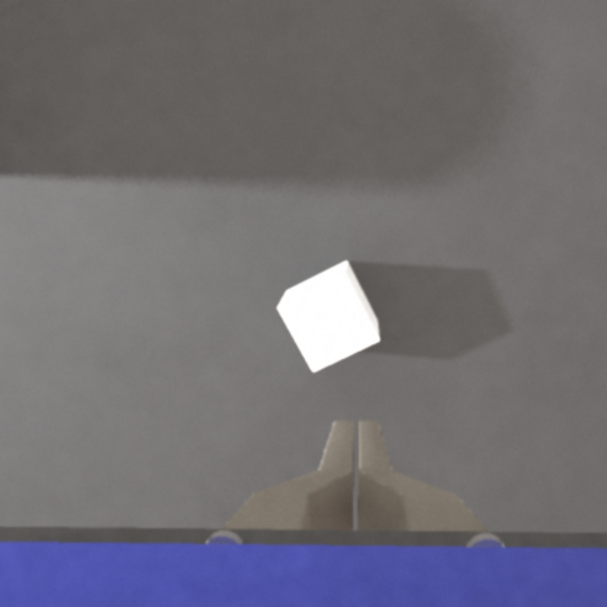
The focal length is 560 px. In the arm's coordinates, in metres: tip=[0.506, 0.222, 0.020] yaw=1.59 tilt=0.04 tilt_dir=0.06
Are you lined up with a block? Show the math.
Block: at (330, 317)
Spot straight below the gripper: (357, 322)
Offset right in the picture ≈ -0.011 m
Offset up in the picture ≈ 0.002 m
Picture right, in the arm's axes = (cos(yaw), sin(yaw)) = (cos(1.59), sin(1.59)) = (-0.019, 1.000)
Picture up, in the arm's axes = (-sin(yaw), cos(yaw)) = (-1.000, -0.019)
Move = offset right × picture right + offset up × picture up = -0.011 × (-0.019, 1.000) + 0.002 × (-1.000, -0.019) = (-0.002, -0.011) m
Goal = tip + move = (0.506, 0.222) + (-0.002, -0.011) = (0.504, 0.211) m
Distance to move = √((-0.002)² + (-0.011)²) = 0.011 m
Lined up (within 0.02 m)? 0.011 < 0.02, so yes
